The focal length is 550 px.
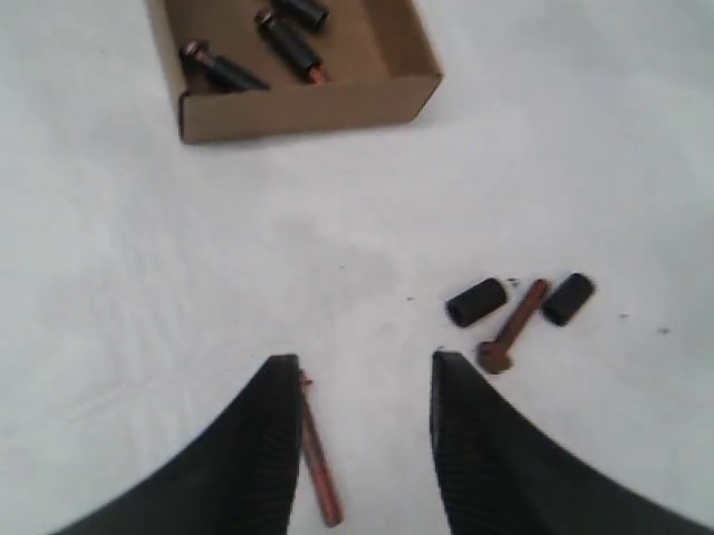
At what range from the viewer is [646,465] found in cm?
32.7

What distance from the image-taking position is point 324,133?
34.4 centimetres

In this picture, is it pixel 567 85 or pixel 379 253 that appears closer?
pixel 379 253

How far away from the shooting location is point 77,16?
323 millimetres

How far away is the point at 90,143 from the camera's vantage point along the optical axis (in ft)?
0.979

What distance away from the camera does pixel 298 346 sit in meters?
0.292

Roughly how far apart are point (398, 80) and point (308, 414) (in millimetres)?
188

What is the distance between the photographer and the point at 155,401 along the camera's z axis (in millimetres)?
264

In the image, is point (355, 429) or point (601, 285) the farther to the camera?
point (601, 285)

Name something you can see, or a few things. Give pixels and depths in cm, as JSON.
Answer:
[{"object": "sleeves", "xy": [475, 302], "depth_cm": 31.8}, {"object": "lone bolt", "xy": [319, 464], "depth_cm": 27.0}]

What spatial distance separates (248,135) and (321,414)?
162 millimetres

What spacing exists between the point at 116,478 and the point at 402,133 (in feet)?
0.827

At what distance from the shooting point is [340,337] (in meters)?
0.301

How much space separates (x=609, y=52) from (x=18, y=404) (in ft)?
1.540

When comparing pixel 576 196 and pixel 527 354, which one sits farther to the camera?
pixel 576 196

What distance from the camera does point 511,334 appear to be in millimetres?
319

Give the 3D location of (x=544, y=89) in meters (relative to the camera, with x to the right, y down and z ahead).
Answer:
(0.140, -0.116, 0.416)

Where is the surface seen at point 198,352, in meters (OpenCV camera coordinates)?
(-0.080, 0.055, 0.277)
